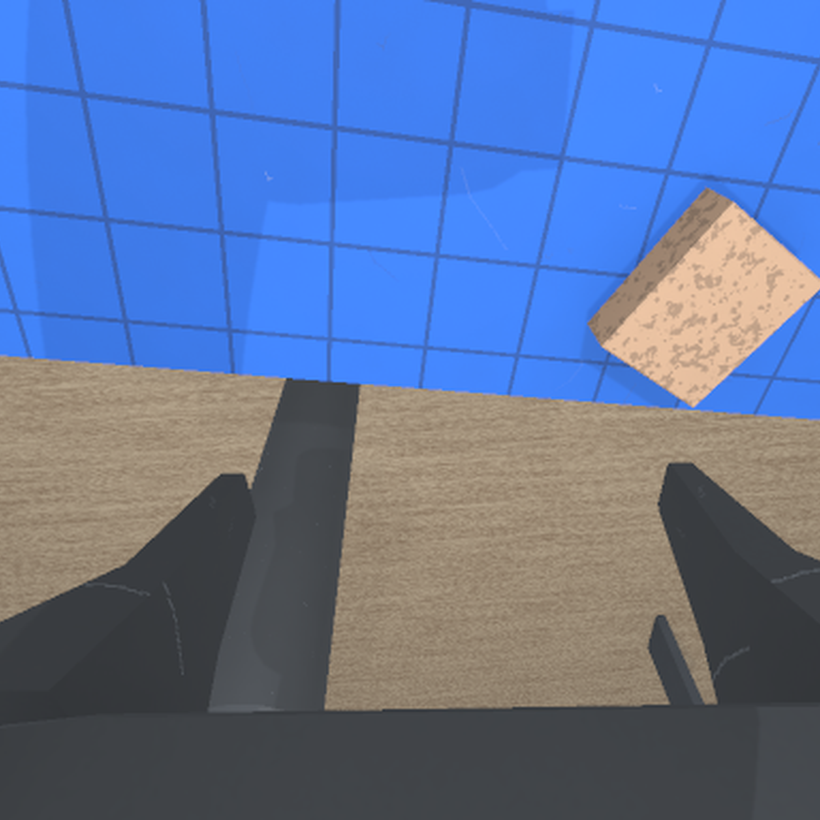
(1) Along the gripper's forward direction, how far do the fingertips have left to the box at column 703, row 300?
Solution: 4.5 inches
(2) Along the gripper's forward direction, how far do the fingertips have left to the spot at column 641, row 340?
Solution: 4.5 inches
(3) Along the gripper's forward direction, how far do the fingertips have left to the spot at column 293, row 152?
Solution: 5.0 inches
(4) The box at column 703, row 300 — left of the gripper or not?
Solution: nope
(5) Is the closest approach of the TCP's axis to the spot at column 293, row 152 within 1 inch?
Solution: nope
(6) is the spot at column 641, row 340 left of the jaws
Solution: nope
